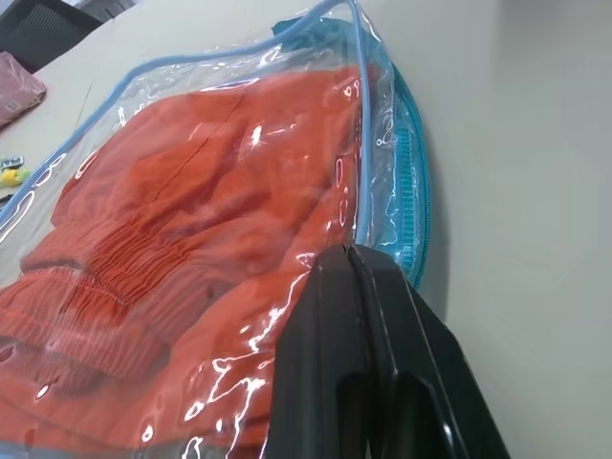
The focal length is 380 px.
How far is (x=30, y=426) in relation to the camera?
0.125m

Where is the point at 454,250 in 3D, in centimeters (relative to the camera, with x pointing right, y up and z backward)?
(4.9, -0.6, -12.4)

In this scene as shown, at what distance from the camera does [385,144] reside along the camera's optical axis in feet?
0.457

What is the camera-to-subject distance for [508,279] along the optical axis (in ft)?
0.379

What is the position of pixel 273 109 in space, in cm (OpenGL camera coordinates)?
(-1.5, 5.5, -17.1)

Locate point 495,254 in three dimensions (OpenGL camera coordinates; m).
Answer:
(0.061, -0.008, -0.120)

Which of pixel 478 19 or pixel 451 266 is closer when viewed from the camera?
pixel 451 266

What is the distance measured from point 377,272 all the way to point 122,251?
0.344 ft

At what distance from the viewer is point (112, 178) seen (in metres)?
0.166

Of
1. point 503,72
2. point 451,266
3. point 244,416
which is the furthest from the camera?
point 503,72

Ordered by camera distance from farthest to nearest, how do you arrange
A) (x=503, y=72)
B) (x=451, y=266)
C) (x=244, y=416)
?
(x=503, y=72) → (x=451, y=266) → (x=244, y=416)

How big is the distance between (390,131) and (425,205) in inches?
1.37

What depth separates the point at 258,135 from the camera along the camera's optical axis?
16.2 centimetres

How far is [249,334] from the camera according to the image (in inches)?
4.05

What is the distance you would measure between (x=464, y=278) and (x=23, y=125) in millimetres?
624

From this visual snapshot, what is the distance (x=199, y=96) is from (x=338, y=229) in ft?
0.375

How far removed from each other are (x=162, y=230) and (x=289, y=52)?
0.131m

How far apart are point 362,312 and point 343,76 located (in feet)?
0.439

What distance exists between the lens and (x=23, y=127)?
520 mm

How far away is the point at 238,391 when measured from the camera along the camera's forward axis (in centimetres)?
9.4

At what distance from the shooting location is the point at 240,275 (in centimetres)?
12.4

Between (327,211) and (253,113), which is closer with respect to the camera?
(327,211)
